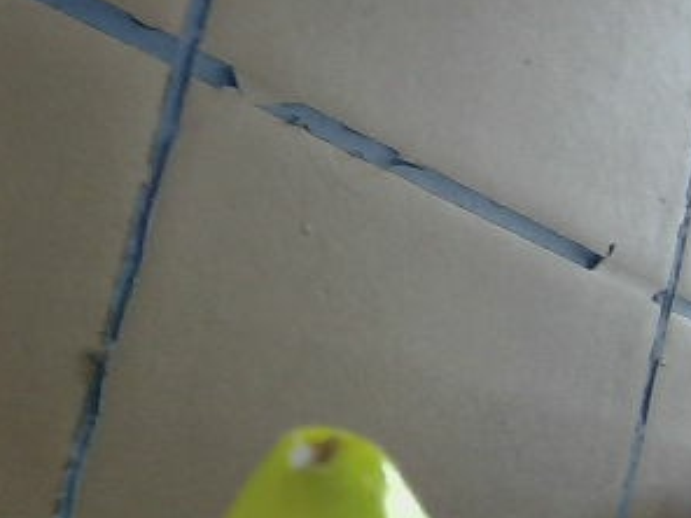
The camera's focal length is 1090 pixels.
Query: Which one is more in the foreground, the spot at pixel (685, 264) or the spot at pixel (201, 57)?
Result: the spot at pixel (201, 57)
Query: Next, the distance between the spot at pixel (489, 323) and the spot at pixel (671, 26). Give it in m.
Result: around 0.223 m
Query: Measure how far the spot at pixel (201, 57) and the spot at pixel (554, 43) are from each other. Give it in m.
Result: around 0.229 m
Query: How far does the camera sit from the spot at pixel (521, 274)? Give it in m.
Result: around 0.552 m
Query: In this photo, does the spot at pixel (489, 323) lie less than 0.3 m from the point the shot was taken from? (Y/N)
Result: N
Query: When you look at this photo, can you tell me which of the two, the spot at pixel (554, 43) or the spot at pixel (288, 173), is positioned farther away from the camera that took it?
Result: the spot at pixel (554, 43)
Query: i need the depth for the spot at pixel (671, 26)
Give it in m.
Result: around 0.634 m
